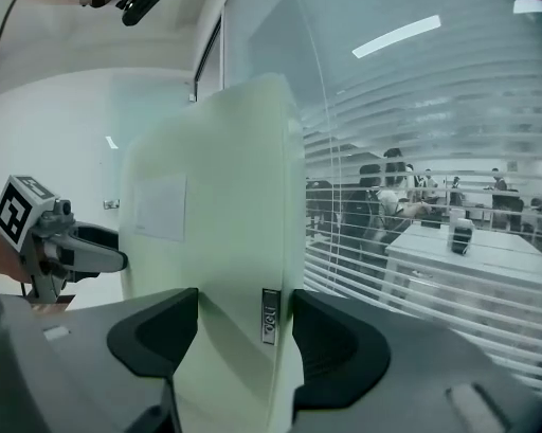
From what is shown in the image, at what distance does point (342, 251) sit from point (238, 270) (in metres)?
0.299

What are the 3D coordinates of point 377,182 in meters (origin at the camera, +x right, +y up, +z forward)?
(0.189, 0.058, 0.258)

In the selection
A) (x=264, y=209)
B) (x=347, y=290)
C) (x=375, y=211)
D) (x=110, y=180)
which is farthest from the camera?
(x=110, y=180)

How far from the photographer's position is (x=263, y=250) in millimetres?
87

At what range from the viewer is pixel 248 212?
9.0cm

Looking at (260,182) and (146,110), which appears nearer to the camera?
(260,182)

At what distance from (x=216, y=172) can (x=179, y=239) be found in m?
0.055

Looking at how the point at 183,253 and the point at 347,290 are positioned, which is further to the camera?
the point at 347,290

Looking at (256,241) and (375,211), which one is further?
(375,211)

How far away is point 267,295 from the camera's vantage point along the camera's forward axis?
84mm

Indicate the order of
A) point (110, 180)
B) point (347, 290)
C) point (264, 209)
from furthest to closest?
point (110, 180), point (347, 290), point (264, 209)

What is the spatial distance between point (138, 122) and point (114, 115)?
0.257 meters

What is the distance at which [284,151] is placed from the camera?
83mm

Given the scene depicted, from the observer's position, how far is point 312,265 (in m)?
0.401

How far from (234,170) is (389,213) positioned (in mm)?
275

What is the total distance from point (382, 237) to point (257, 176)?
10.91 inches

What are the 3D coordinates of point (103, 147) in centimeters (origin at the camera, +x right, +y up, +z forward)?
(-151.2, 63.6, 90.9)

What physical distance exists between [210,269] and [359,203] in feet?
0.963

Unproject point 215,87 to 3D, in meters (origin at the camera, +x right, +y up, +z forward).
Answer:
(-0.566, 1.423, 1.379)

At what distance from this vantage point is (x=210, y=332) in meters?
0.093

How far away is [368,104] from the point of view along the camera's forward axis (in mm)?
233

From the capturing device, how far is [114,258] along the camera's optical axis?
12.0cm

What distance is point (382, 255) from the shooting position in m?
0.262
